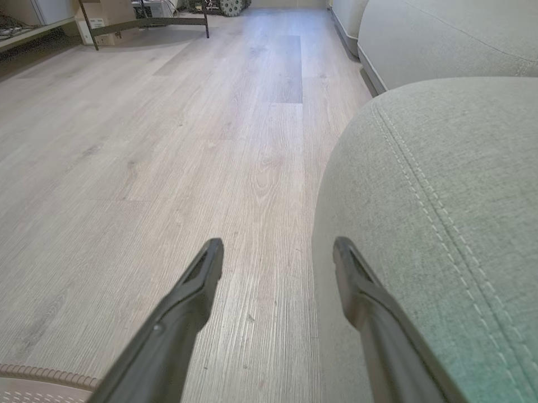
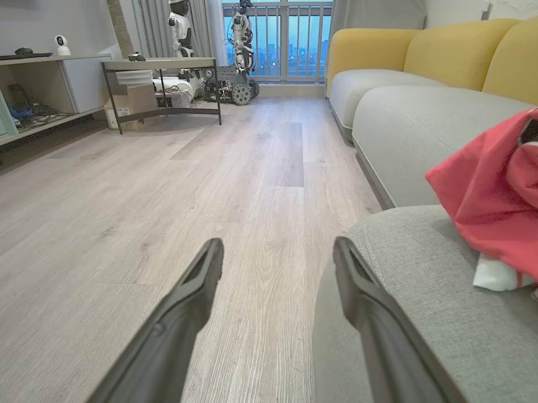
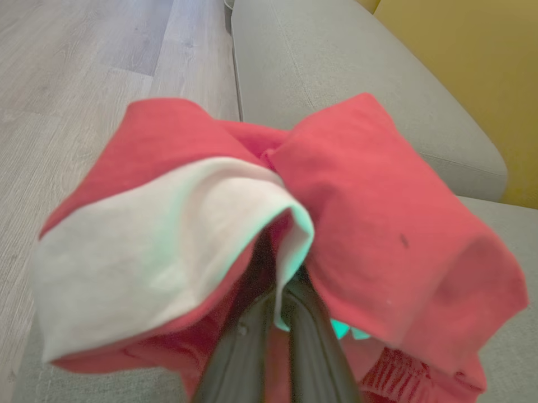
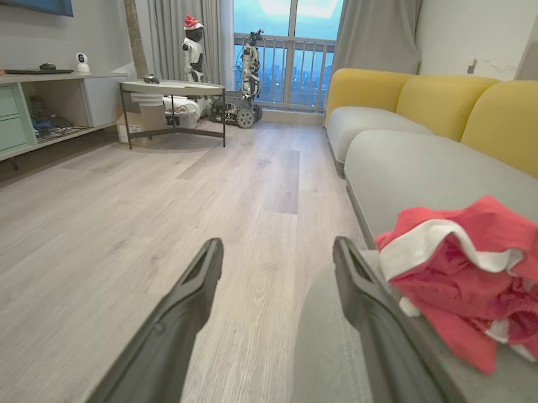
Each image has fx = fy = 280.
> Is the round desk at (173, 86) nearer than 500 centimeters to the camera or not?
Yes
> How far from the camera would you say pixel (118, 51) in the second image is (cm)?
It's roughly 261.7 centimeters from the lens.
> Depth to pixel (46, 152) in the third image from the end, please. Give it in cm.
It's 174.5 centimeters away.
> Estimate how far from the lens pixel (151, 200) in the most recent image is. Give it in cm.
Pixel (151, 200) in the most recent image sits about 141.4 centimeters away.
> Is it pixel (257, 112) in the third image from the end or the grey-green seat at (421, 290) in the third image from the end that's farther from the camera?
Pixel (257, 112) in the third image from the end is farther.
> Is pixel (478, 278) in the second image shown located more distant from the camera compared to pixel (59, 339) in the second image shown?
No
